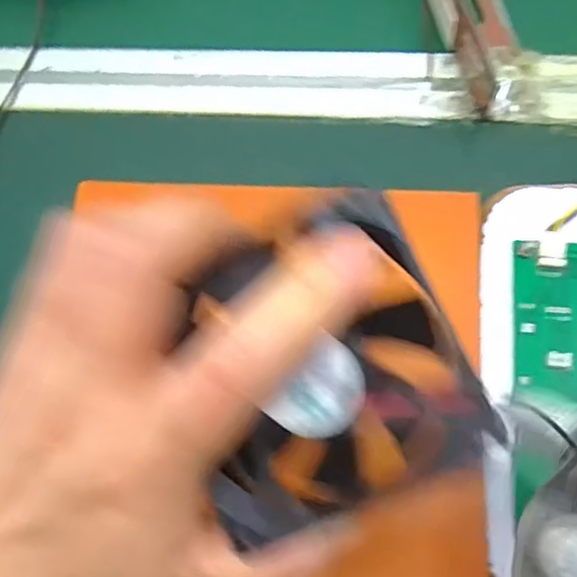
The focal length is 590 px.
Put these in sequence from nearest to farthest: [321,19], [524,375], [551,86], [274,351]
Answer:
[274,351] < [524,375] < [551,86] < [321,19]

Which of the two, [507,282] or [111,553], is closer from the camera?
[111,553]

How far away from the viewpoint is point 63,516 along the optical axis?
0.155 m

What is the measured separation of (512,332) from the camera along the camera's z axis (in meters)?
0.269

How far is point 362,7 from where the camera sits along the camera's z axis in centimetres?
39.0

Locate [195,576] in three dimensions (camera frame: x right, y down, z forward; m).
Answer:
(-0.027, 0.083, 0.168)

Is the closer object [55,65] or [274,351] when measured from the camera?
[274,351]

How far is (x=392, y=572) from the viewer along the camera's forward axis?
9.47 inches

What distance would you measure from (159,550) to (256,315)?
79 millimetres

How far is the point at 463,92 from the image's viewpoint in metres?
0.328

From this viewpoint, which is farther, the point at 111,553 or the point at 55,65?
the point at 55,65

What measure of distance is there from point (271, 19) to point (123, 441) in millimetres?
342

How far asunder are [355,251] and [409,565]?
0.527 ft

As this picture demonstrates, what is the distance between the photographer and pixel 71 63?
14.12 inches

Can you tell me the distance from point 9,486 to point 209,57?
28.1 cm

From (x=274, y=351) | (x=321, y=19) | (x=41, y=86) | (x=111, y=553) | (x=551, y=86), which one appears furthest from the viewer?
(x=321, y=19)

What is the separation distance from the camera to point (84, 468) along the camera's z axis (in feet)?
0.488

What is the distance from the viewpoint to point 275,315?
0.133 metres

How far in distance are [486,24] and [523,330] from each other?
0.185 m

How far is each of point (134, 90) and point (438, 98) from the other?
186 millimetres

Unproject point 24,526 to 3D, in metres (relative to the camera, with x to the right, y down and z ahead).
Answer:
(-0.074, 0.066, 0.164)

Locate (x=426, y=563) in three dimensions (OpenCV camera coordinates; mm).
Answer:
(57, 114, 240)

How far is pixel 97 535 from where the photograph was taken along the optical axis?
0.156 m
